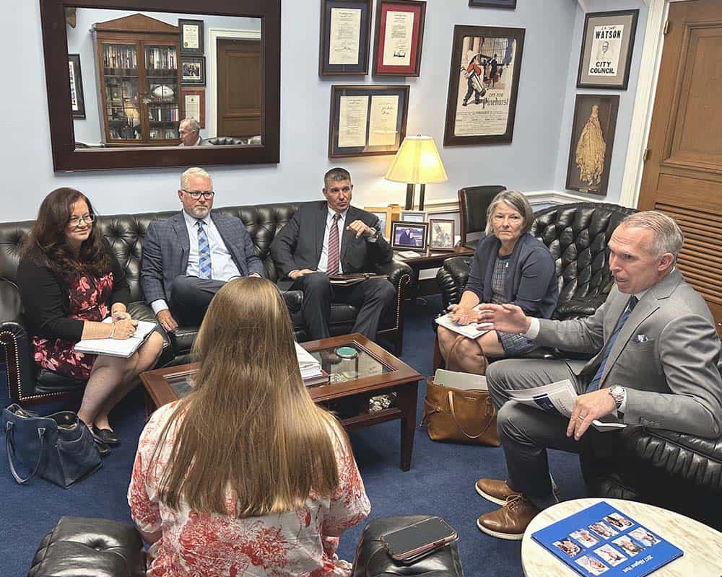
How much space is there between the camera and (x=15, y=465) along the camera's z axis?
272 cm

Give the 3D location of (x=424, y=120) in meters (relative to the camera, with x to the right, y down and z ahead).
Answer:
(0.45, -1.20, 4.74)

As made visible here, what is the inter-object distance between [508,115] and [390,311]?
6.80ft

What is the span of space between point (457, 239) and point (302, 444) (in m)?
3.50

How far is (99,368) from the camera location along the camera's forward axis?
296 centimetres

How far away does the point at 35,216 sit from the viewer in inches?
145

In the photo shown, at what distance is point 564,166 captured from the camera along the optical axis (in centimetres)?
544

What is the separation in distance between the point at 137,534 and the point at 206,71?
3.03 meters

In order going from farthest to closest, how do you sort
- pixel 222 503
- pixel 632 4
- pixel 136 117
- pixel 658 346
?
pixel 632 4 > pixel 136 117 > pixel 658 346 > pixel 222 503

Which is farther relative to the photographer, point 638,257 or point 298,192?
point 298,192

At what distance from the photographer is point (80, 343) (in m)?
2.88

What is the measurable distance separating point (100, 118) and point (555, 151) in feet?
11.6

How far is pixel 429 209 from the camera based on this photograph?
4.89 metres

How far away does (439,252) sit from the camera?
445 cm

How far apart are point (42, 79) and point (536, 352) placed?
116 inches

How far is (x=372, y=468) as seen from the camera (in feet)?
9.62

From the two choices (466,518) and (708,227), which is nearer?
(466,518)

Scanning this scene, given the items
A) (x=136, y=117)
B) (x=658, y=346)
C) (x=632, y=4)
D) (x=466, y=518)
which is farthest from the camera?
(x=632, y=4)

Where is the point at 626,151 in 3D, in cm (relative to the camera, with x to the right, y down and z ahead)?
(194, -101, 486)

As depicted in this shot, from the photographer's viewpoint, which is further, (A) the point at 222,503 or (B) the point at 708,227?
(B) the point at 708,227

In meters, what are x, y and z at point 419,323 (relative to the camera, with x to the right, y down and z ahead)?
(0.41, 0.25, 4.64)

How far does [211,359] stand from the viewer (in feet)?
4.31

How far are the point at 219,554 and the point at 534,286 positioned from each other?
2309 millimetres
